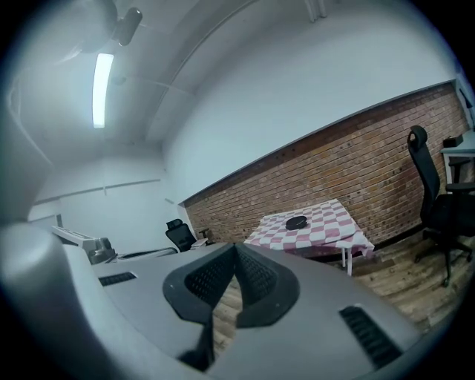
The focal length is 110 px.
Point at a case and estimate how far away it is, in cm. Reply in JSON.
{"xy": [296, 222], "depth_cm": 76.8}
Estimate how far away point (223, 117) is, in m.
1.350
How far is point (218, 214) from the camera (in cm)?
188.1
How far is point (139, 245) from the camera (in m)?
1.653
